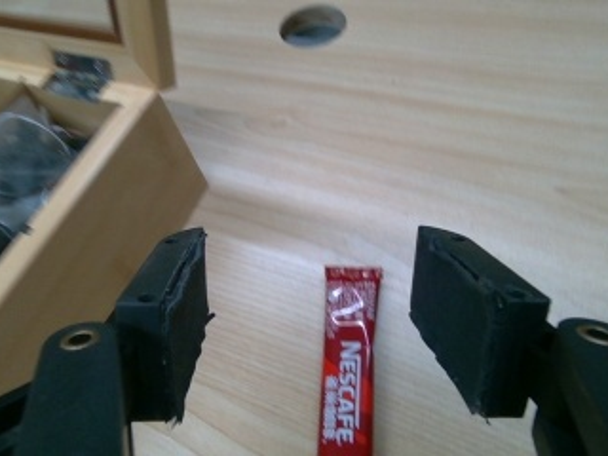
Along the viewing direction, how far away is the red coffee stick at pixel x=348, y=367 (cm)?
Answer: 17.4
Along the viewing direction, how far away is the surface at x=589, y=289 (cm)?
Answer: 18.9
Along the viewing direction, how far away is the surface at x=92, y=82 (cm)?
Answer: 18.9
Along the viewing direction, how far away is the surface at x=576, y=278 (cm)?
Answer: 19.2
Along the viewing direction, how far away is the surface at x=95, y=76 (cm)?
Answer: 19.1
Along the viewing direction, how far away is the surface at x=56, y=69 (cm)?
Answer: 19.8
